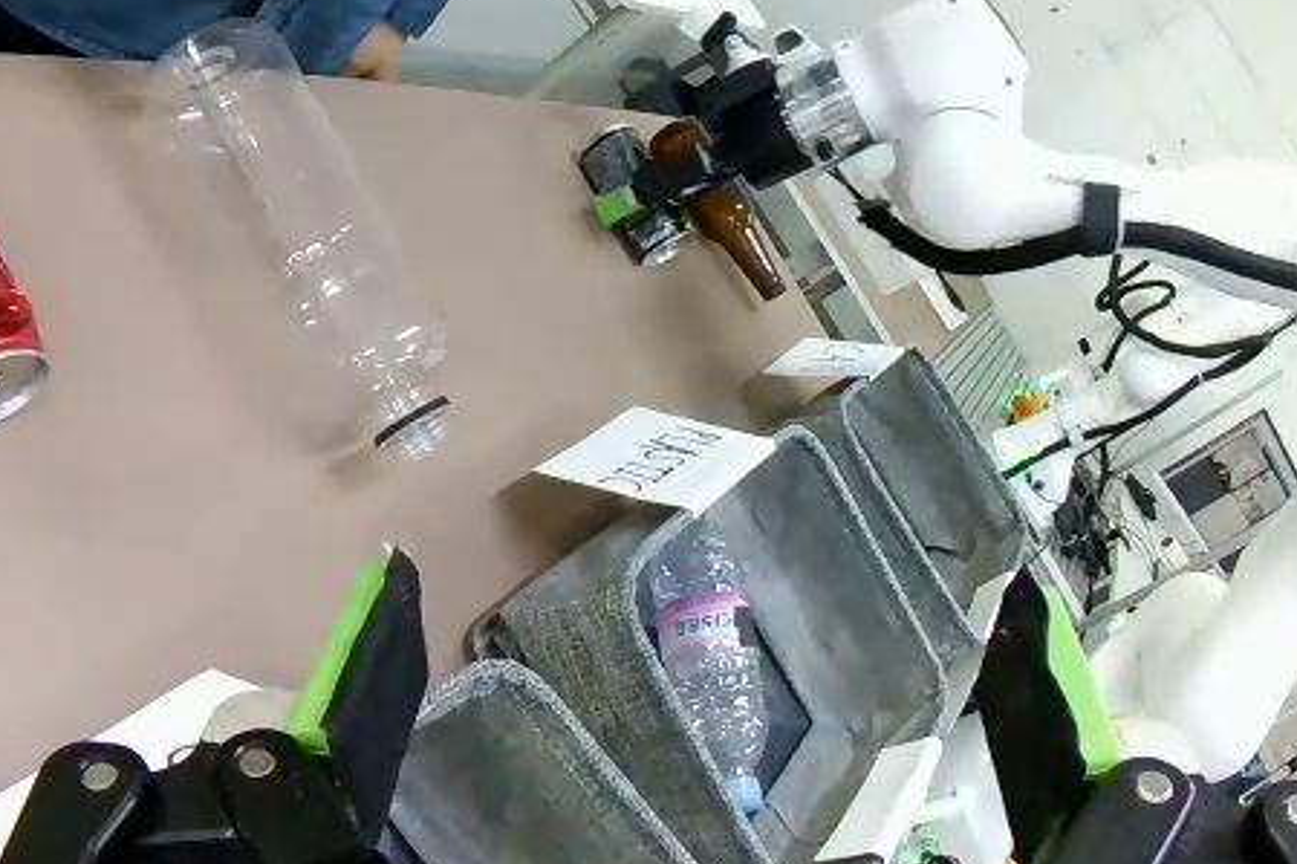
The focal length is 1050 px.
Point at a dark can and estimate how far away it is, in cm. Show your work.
Pixel: (648, 229)
Edge pixels: (597, 139), (663, 261)
Size in the image = √((663 - 597)² + (261 - 139)²) = 139 px
Physical size ≈ 11.5 cm
Distance from the camera = focal length × physical size / size in the image = 1050 × 11.5 / 139 = 86.9 cm
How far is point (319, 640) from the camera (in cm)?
43.0
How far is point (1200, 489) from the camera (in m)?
2.503
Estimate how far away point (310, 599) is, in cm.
43.8
